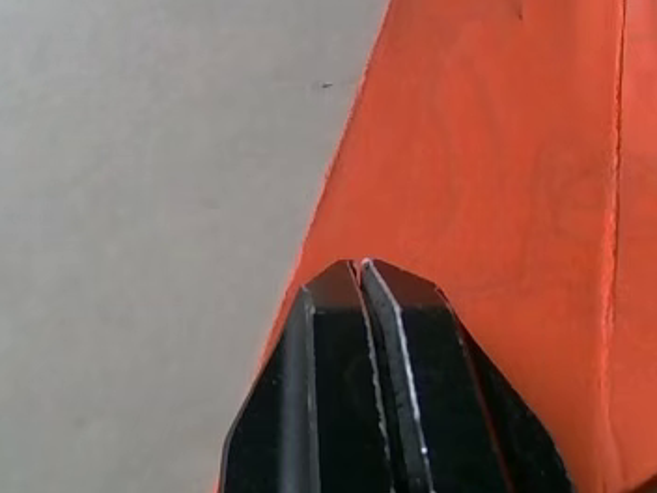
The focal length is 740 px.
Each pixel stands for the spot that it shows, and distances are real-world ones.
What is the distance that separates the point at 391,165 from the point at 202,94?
3.7 centimetres

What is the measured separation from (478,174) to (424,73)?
0.022 metres

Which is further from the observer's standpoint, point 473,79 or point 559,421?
point 473,79

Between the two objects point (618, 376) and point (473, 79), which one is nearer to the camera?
point (618, 376)

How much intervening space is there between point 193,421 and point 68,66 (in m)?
0.073

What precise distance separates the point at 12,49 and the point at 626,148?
111 mm

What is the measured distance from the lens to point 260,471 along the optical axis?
0.062 metres

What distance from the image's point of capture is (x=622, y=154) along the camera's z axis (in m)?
0.116

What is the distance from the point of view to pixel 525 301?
0.104m

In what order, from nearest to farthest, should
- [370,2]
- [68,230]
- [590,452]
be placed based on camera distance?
[590,452], [68,230], [370,2]

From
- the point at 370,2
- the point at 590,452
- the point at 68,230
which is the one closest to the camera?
the point at 590,452

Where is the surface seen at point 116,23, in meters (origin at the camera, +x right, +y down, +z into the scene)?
(-0.041, -0.043, 0.139)

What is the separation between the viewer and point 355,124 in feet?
0.407

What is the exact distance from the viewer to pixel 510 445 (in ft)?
0.216

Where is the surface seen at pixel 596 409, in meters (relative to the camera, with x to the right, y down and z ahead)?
(0.034, 0.021, 0.094)

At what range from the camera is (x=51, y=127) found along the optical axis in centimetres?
12.6

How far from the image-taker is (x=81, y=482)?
94mm

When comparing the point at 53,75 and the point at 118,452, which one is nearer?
the point at 118,452

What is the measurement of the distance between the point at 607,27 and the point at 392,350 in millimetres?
87

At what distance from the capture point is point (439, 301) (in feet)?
0.266

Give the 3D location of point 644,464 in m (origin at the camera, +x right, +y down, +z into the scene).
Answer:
(0.038, 0.026, 0.089)

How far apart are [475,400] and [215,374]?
0.046 meters

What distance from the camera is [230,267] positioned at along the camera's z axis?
0.362 feet
